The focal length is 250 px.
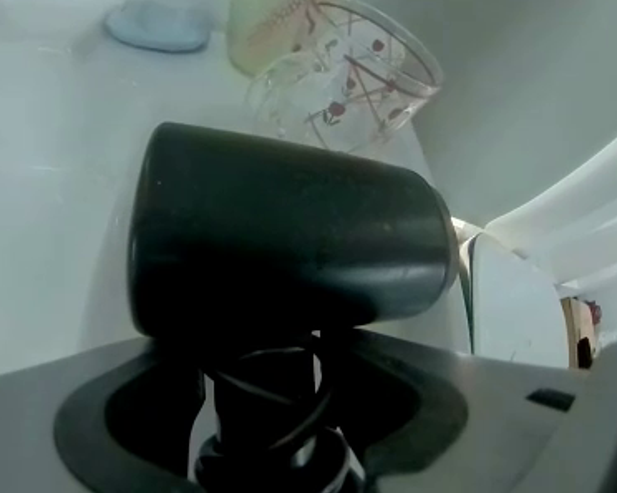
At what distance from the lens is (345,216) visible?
3.17 inches

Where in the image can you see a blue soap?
(156, 27)

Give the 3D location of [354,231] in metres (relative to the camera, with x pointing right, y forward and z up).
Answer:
(0.015, 0.081, 0.005)

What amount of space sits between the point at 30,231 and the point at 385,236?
21.1 centimetres

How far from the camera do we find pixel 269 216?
0.236 feet

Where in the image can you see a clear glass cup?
(355, 82)

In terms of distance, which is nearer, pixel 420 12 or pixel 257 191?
pixel 257 191

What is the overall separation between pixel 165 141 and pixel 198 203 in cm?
2.6

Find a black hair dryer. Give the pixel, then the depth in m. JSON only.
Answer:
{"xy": [289, 248], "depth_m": 0.074}

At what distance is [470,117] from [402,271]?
545 mm

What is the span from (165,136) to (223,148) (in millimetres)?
20

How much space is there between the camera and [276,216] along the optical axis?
7.3 centimetres

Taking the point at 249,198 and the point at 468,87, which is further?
the point at 468,87

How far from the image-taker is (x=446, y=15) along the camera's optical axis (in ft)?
0.97

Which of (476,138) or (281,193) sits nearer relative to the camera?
(281,193)

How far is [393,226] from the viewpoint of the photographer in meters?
0.09

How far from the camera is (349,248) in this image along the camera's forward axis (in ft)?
0.26

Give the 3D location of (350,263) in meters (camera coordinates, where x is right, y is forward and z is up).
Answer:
(0.013, 0.081, -0.005)

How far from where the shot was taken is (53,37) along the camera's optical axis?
0.413 ft

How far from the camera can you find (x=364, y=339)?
0.318ft
